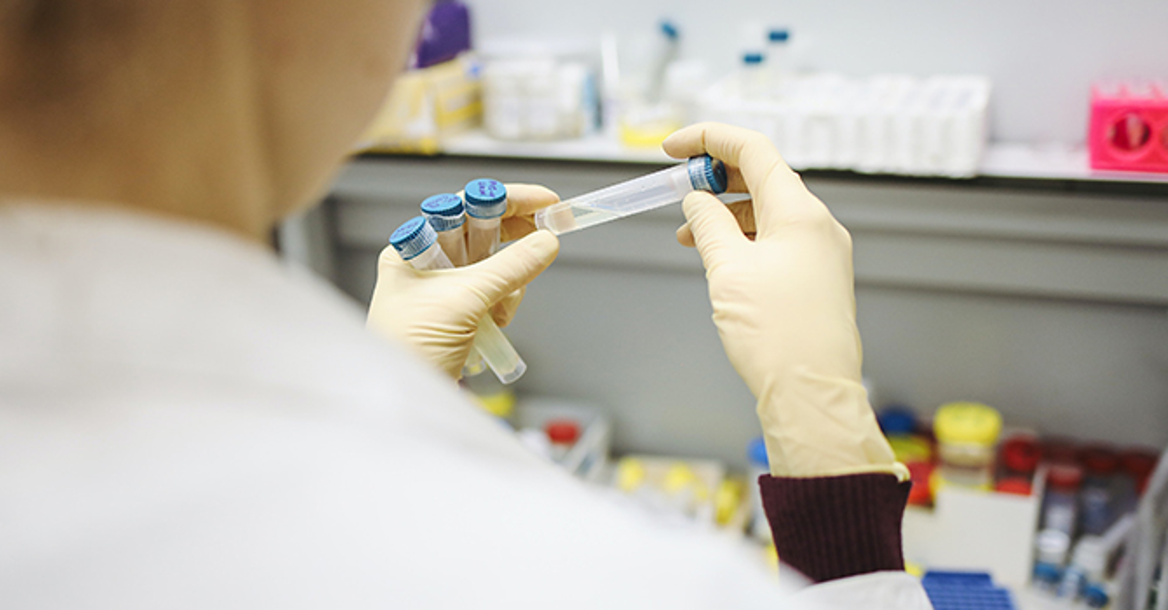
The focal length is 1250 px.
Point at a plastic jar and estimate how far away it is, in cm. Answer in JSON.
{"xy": [966, 443], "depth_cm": 109.8}
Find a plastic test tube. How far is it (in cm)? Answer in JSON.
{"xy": [635, 196], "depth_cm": 73.4}
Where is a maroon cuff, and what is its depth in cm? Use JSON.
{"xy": [837, 523], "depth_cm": 58.0}
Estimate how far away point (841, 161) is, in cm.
107.5
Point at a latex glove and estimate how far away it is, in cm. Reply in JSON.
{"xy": [783, 305], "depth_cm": 64.8}
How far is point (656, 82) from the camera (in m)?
1.231
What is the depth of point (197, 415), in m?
0.384
